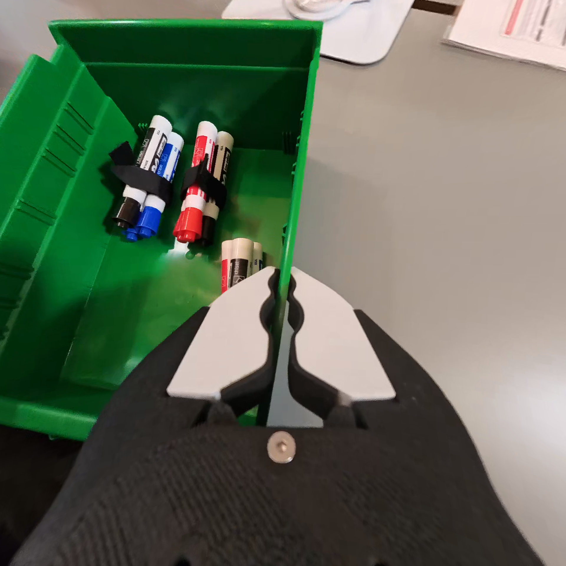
How far does the camera sit from the spot at (x=514, y=250), in cm?
Answer: 21.3cm
Estimate depth: the spot at (x=520, y=203). Use cm.
Answer: 22.4cm
What depth would a depth sensor at the camera report for the spot at (x=114, y=365), in cm?
Answer: 20.5cm
how far is it the spot at (x=489, y=239) to the spot at (x=520, y=203)
Use cm.
Answer: 5.0cm
How long would a straight line from the spot at (x=276, y=128) to the spot at (x=214, y=286) be, in cm?
Answer: 16.4cm
The spot at (x=276, y=128) — depth, in cm?
Answer: 23.1cm
distance the spot at (x=30, y=286) and the spot at (x=514, y=250)
Use cm.
Answer: 40.3cm
Which one is closer up, the spot at (x=30, y=286) or the spot at (x=489, y=239)?
Answer: the spot at (x=30, y=286)
